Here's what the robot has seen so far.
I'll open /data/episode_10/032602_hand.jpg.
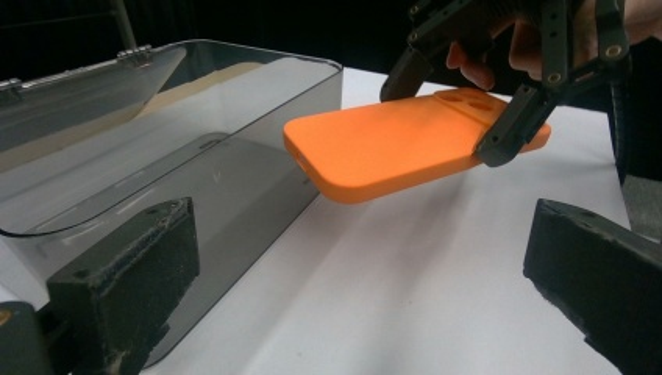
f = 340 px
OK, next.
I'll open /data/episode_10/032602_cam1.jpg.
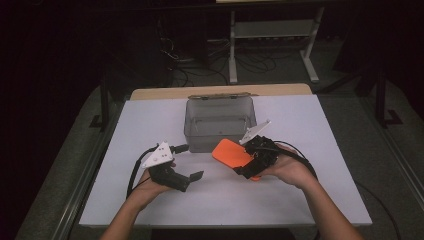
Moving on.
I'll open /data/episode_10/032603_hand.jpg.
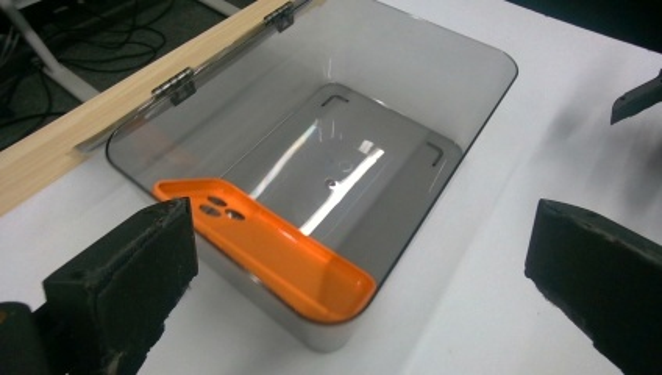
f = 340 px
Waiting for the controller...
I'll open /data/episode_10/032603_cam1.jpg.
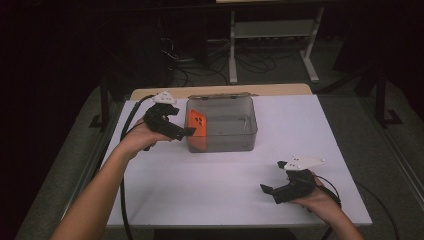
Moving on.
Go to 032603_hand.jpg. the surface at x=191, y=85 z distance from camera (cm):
22.5
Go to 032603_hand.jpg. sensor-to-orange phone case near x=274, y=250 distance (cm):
24.5
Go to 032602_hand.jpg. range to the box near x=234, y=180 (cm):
18.5
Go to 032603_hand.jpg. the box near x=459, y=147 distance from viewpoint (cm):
32.1
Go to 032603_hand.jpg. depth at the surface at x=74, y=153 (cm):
30.3
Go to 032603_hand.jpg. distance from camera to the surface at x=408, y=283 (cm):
25.1
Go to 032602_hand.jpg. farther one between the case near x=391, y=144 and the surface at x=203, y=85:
surface at x=203, y=85
